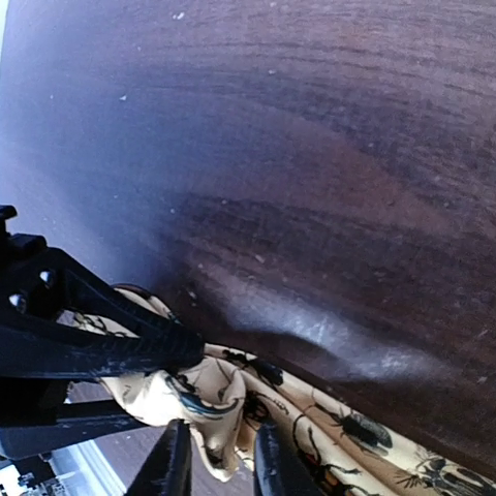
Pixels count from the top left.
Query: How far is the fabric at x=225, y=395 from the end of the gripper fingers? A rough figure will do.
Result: 12 millimeters
